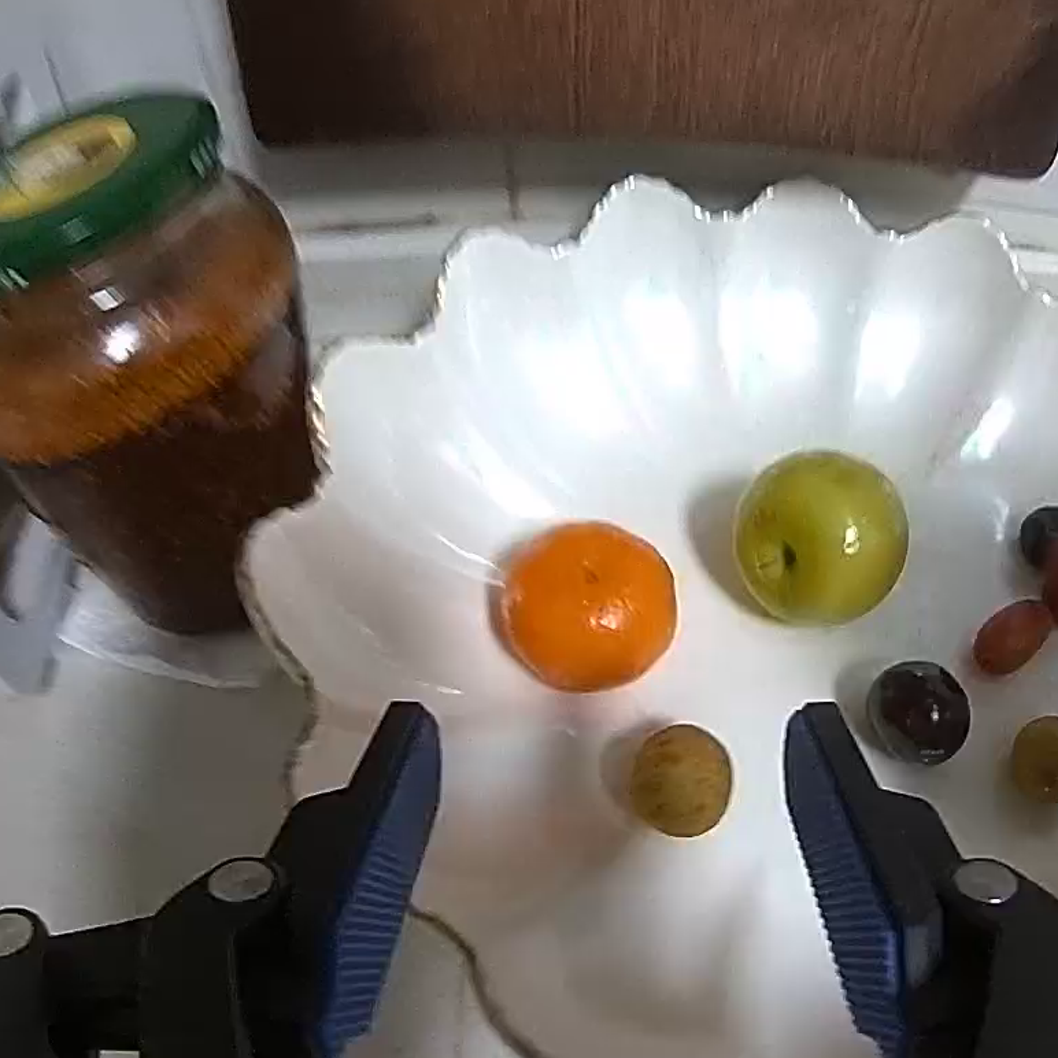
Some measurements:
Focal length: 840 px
Operator: Which is the wider of the two in real life, the small orange tangerine or the dark purple grape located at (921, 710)?
Robot: the small orange tangerine
Operator: For the dark purple grape to end up horizontally centred in the image, which way sideways does it need to move?
Robot: left
Operator: right or left: where does the small orange tangerine have to go to get to the dark purple grape?
Robot: right
Operator: Is the green round fruit located at (822, 531) less than 10 cm in width?
Robot: yes
Operator: To place the small orange tangerine at the green round fruit located at (822, 531), which direction across the image would it travel, left or right?
Robot: right
